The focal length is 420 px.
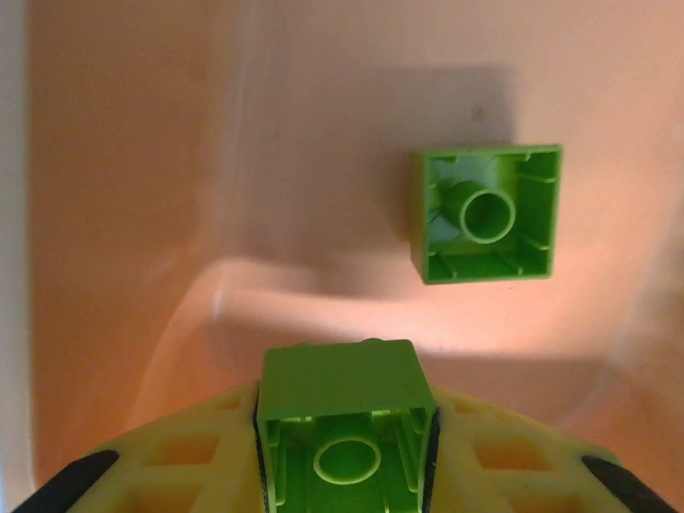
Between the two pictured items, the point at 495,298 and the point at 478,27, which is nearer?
the point at 478,27

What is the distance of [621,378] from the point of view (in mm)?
132

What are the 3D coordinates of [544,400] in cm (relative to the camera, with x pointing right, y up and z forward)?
(6.7, -4.8, 13.6)

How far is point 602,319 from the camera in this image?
5.07 inches

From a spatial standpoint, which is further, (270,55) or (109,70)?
(270,55)

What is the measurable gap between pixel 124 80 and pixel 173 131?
2.0cm

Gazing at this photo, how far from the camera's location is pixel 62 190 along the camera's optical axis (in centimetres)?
6.4

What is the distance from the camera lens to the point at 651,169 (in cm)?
11.7

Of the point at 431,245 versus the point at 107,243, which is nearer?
the point at 107,243

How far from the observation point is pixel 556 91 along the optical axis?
0.365 ft

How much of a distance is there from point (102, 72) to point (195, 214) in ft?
0.152

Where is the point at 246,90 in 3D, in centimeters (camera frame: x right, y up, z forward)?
(-2.5, 4.3, 10.8)

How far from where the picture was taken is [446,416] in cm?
7.4

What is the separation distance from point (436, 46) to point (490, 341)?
0.287ft

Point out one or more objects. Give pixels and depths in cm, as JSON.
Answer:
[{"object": "light green brick", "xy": [345, 422], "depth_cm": 8.1}]

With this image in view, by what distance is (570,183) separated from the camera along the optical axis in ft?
0.387

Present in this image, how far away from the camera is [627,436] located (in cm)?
12.6

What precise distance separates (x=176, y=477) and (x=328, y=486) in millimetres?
38
